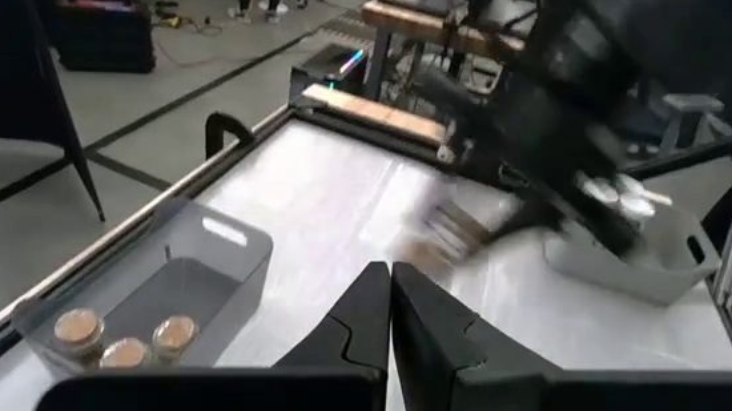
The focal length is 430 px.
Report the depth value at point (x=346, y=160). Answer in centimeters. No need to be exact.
Somewhere near 74 centimeters.
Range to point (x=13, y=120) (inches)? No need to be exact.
The depth is 63 inches.
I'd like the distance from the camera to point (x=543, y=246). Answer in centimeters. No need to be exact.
I'd estimate 64 centimeters.
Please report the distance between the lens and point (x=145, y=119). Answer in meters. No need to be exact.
About 2.28 meters.
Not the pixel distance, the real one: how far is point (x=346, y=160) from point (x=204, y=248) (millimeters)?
Just about 308 millimeters.
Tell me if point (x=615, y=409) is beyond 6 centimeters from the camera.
no
